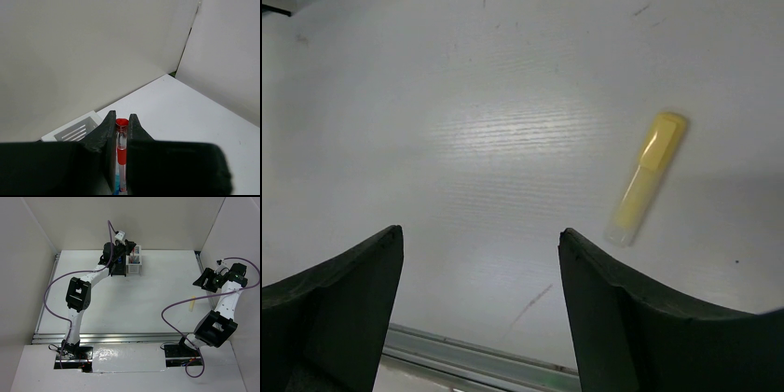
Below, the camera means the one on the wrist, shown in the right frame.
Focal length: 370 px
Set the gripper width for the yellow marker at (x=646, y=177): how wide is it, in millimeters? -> It's about 23 millimeters across.
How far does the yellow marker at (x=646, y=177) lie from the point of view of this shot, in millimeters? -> Roughly 299 millimeters.
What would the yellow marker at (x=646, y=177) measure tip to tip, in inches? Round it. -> That's around 5 inches.
